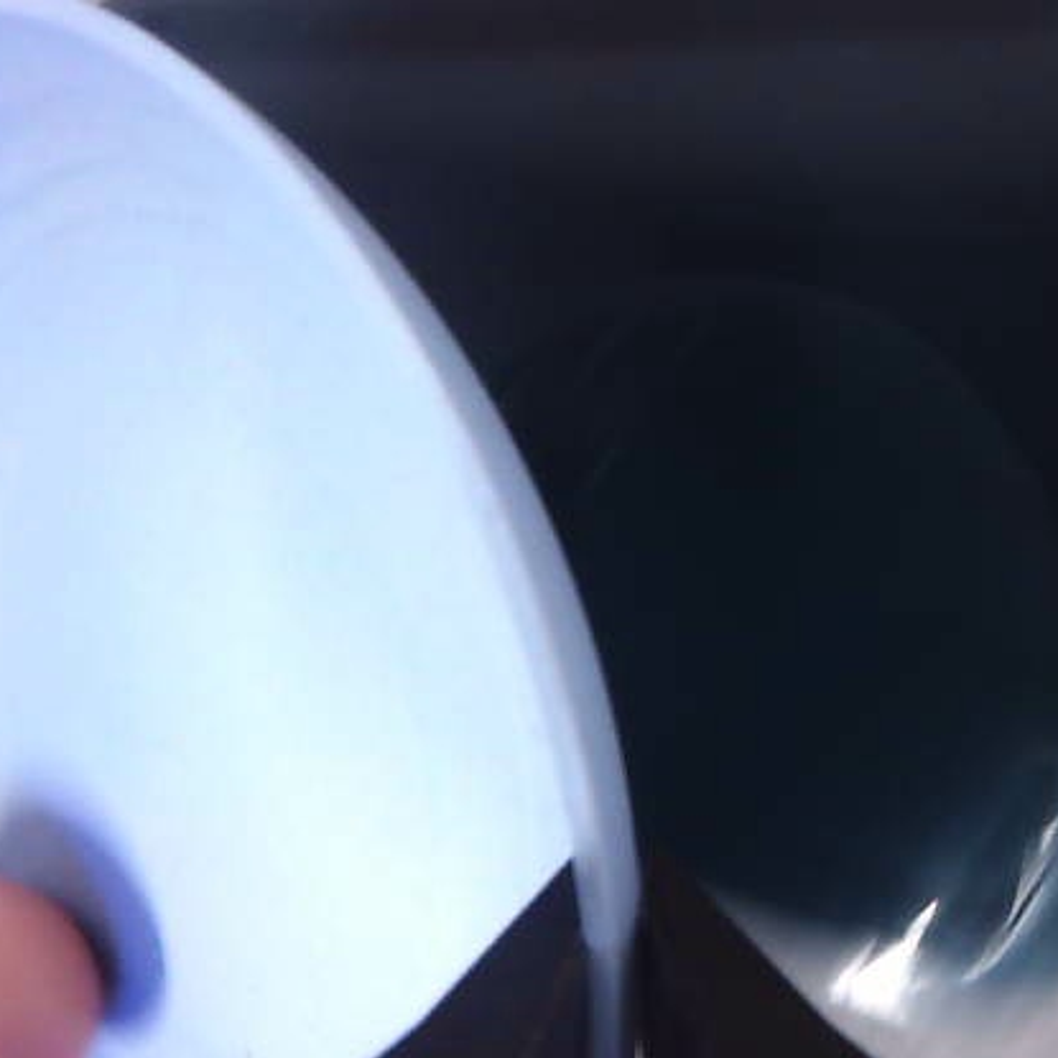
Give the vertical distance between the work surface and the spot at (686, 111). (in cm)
0.0
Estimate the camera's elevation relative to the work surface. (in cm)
18.9
